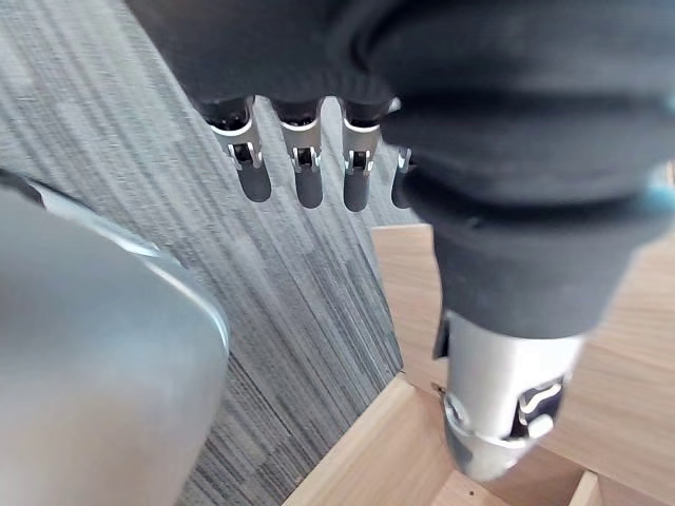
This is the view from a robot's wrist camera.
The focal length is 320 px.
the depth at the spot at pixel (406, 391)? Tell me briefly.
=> Estimated at 82.3cm.
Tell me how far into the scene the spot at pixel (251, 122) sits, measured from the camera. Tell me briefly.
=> About 13.6cm.
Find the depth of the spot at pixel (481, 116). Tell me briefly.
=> That's 4.0cm.
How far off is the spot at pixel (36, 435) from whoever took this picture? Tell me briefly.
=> 15.7cm.
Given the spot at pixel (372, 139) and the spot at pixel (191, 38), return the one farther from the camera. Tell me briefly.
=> The spot at pixel (372, 139).
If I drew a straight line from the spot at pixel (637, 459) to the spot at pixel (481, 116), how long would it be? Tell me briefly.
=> ~64.2cm
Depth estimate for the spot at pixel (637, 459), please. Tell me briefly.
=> 44.8cm or so.
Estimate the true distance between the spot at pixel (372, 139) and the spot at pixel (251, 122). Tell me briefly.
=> Roughly 5.3cm.
